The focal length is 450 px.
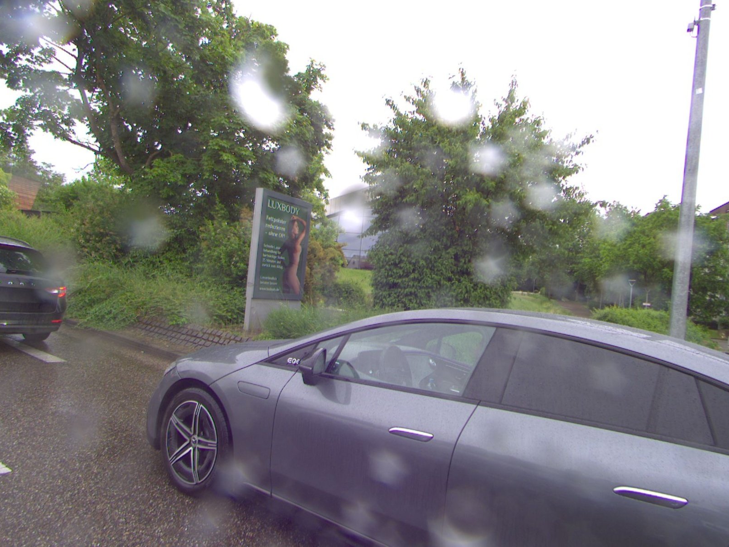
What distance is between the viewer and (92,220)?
11.7m

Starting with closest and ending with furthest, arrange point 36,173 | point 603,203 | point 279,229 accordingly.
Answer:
point 603,203 → point 279,229 → point 36,173

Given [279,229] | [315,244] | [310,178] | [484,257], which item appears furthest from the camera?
[310,178]

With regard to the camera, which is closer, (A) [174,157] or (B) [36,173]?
(A) [174,157]

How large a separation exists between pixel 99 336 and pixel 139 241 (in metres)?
3.23

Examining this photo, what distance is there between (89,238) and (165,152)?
9.38ft

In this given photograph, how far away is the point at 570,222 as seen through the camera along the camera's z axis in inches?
296

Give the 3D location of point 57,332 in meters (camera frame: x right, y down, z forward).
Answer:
(-4.36, 0.80, 6.44)

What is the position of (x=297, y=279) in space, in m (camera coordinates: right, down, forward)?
(-1.35, 0.12, 9.11)

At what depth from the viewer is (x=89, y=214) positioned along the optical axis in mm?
12113

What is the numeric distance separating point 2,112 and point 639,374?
17925 millimetres

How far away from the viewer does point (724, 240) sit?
3598cm

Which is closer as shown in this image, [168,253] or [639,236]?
[168,253]

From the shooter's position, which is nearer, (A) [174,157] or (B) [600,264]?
(A) [174,157]

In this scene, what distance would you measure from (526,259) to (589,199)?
1.33m

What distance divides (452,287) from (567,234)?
2085mm

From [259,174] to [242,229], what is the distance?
4.83ft

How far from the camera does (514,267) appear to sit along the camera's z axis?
8.15m

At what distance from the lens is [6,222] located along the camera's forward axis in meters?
18.6

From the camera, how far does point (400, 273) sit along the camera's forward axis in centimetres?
750

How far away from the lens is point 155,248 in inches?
420

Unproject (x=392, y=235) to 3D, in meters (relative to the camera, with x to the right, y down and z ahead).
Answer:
(0.48, -0.63, 7.80)

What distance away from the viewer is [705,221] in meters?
37.8
